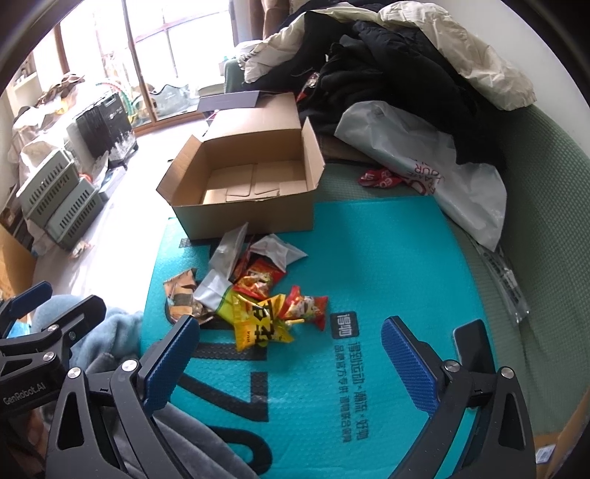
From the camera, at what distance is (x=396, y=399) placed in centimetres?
22.7

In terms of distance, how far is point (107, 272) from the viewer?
855 mm

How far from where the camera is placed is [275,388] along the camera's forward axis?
251 mm

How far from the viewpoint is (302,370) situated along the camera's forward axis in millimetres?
263

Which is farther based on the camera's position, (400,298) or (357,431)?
(400,298)

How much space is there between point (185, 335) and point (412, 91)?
487mm

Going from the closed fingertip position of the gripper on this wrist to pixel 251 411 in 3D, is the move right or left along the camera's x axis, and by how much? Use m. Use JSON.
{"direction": "left", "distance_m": 0.051}

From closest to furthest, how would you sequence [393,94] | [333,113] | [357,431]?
[357,431], [393,94], [333,113]

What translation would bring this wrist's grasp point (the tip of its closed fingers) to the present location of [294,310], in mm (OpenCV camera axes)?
(3, 37, 147)

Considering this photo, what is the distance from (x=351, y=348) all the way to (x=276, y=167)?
1.368 ft

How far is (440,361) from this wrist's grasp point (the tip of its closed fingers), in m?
0.085

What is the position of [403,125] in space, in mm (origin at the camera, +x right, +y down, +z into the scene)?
(242, -270, 390)

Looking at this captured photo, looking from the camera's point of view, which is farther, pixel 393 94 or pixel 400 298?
pixel 393 94

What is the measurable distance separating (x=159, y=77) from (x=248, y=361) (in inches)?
132.66

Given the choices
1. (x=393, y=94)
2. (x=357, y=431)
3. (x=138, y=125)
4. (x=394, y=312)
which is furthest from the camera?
(x=138, y=125)

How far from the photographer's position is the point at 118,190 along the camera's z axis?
4.063 feet

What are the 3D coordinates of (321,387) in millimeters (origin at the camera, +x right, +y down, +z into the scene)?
(38, 171, 248)

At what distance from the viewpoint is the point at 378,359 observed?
0.263 metres

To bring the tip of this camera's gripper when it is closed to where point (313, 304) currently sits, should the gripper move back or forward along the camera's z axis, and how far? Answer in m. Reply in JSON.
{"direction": "forward", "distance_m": 0.154}

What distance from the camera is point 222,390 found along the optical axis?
25.0 centimetres

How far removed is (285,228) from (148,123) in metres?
2.440

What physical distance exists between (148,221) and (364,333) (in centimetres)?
116.5

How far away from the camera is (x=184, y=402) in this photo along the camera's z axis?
23.9cm

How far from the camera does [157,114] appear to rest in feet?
6.366

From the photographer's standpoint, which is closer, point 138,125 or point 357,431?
point 357,431

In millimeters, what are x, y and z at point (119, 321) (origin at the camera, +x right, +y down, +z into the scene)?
(-260, 107, 259)

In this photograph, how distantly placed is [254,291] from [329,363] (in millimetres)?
142
